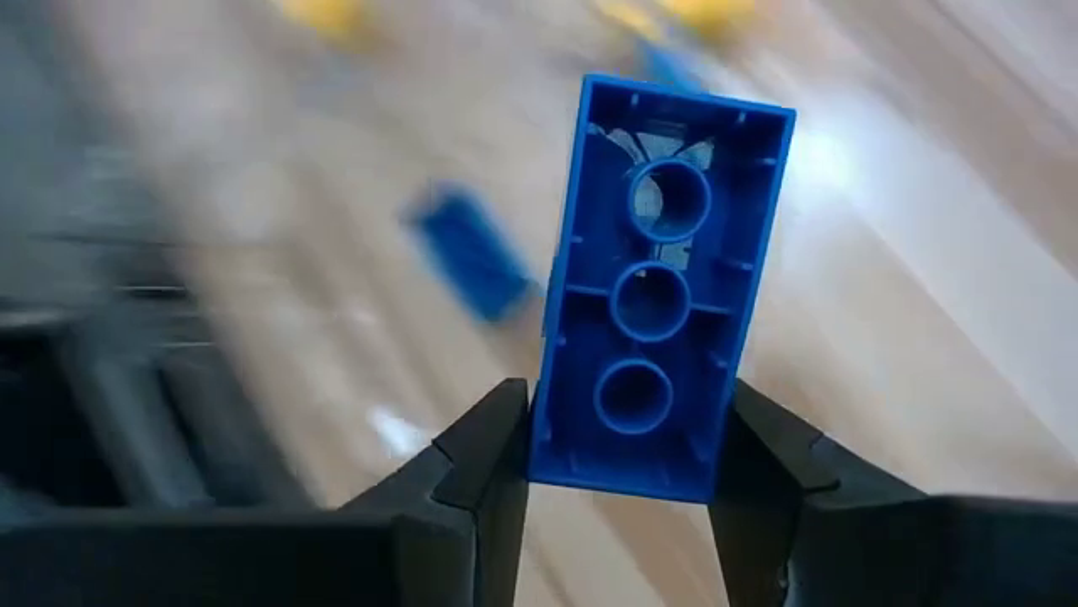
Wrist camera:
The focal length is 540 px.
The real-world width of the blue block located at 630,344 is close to 29 mm.
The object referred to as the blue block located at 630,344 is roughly 58 mm long.
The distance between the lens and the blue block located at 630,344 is 83 mm.
